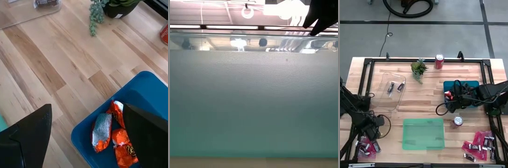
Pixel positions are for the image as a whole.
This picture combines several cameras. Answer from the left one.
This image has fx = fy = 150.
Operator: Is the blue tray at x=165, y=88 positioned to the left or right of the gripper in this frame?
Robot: Right.
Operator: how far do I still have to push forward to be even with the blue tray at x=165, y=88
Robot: About 15.1 cm.
